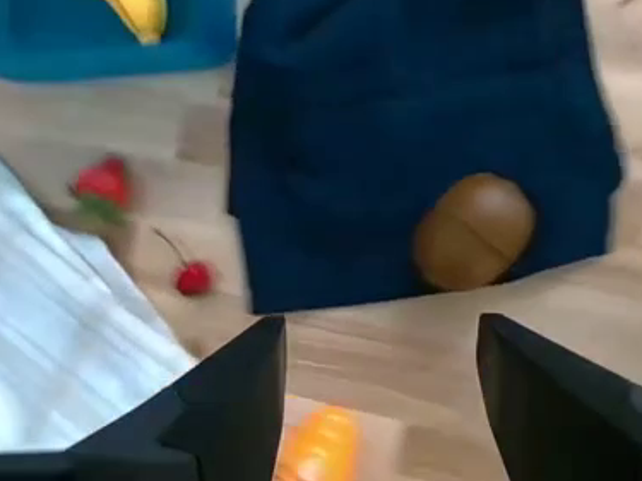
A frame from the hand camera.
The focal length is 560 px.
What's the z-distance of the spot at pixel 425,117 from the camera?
Somewhere near 32.4 cm.
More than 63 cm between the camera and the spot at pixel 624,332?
No
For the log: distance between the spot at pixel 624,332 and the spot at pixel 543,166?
10.5 cm or so.
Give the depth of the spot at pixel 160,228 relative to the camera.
It's roughly 36.9 cm from the lens.
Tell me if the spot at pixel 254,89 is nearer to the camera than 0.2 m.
No
